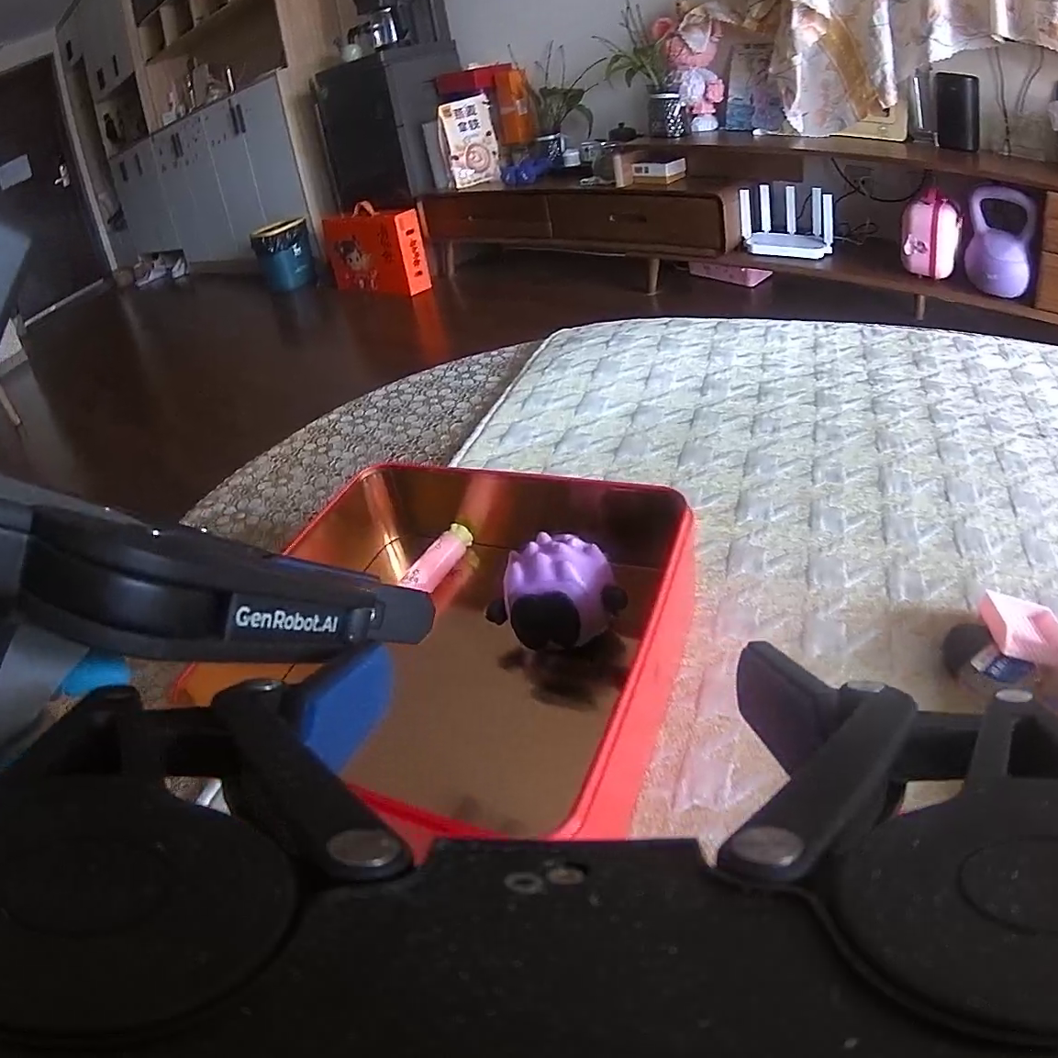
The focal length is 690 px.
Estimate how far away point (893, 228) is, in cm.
167.8
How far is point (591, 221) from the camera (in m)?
1.943
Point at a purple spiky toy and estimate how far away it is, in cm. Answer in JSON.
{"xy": [563, 595], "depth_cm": 29.2}
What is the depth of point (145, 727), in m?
0.074
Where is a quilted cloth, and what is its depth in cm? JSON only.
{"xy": [864, 475], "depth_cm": 40.1}
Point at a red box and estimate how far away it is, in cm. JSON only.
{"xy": [497, 740], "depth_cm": 28.8}
